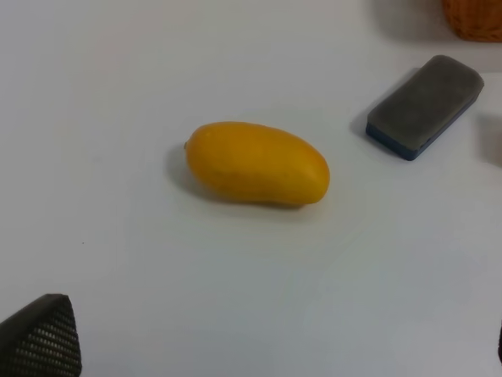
The off-center distance of the mango @ x=256, y=163 from the gripper centerline is 1.2 centimetres to the left.
Only counting the approach direction, the mango @ x=256, y=163 is forward of the fingertip plane by 19.6 centimetres.
